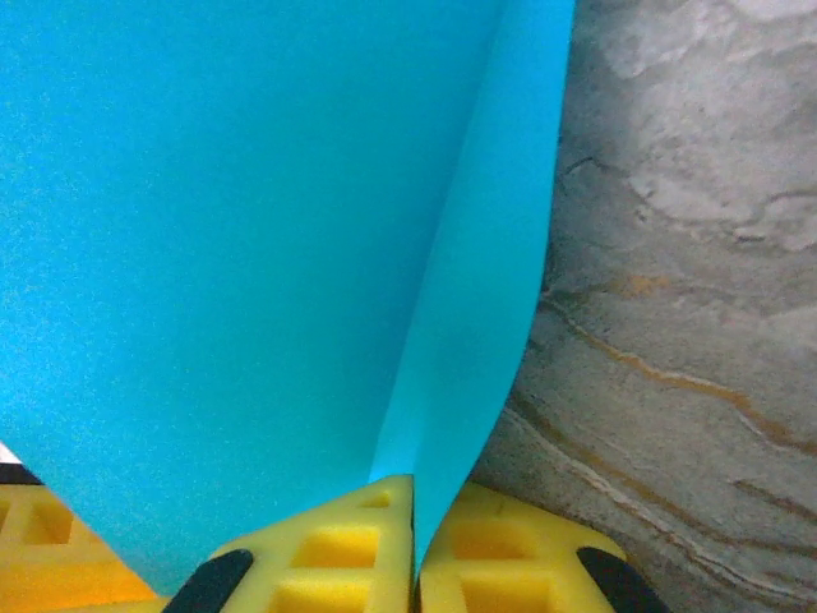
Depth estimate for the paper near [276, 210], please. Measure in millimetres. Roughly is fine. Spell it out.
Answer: seventy-eight millimetres
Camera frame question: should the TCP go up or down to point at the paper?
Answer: up
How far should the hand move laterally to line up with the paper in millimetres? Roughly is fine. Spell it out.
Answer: left: twenty-two millimetres
